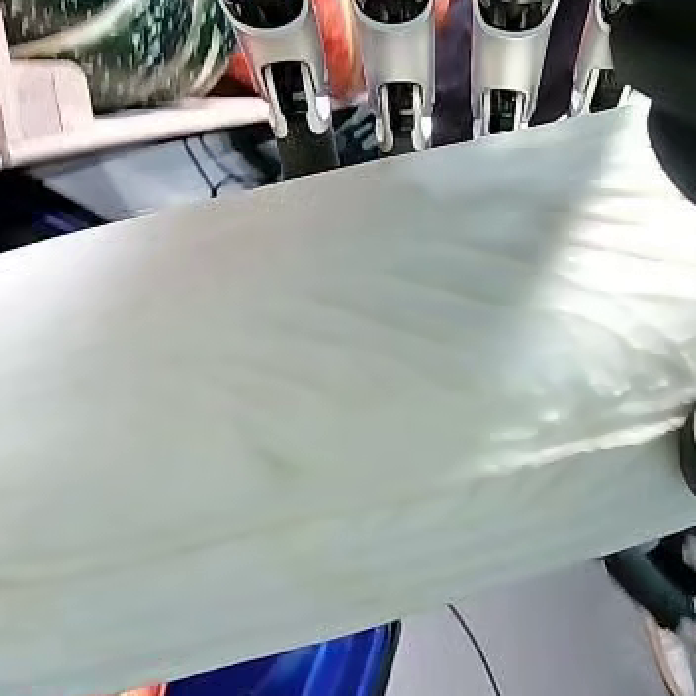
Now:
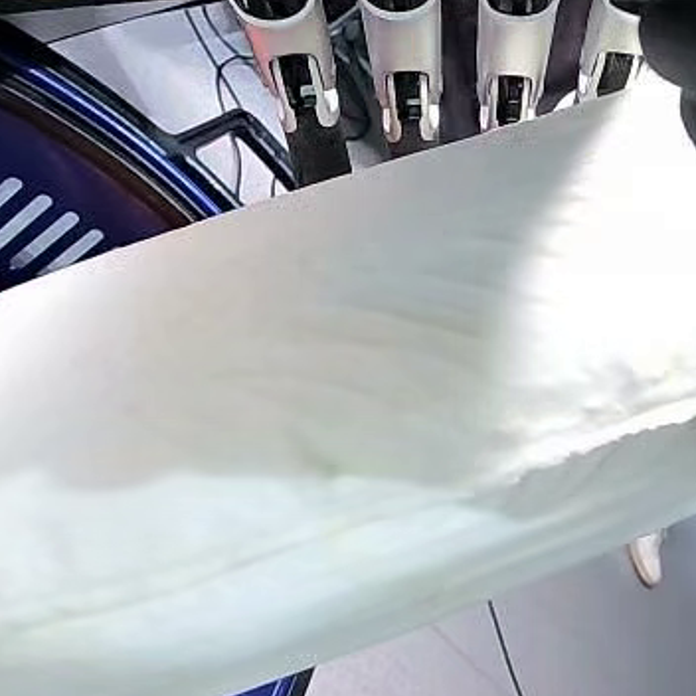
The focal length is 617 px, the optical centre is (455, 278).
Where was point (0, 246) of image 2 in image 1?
hidden
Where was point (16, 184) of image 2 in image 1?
hidden
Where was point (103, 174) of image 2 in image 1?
hidden
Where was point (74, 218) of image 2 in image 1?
hidden
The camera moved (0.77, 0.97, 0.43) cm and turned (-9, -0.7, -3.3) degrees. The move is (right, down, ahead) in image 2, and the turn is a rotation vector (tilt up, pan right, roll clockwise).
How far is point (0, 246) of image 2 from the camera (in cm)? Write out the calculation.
Same point in image 1: hidden, so can't triangulate
Estimated depth ≈ 35.0 cm
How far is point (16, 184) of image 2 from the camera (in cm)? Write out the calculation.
Same point in image 1: hidden, so can't triangulate
Estimated depth ≈ 33.2 cm
